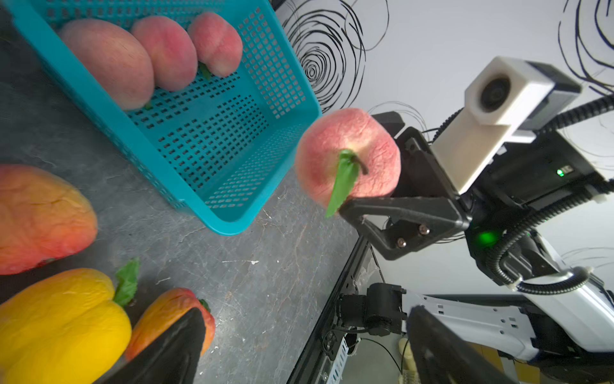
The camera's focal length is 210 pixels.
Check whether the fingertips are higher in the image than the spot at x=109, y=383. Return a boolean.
true

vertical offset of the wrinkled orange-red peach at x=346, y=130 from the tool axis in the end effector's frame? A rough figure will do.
6 centimeters up

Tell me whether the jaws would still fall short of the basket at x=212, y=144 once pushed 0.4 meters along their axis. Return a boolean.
false

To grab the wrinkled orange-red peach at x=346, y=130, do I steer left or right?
right

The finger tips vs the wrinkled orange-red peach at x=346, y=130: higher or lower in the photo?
lower

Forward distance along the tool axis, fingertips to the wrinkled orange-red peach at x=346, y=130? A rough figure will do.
approx. 8 centimeters

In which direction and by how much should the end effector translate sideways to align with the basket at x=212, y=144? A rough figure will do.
15 centimeters to the left

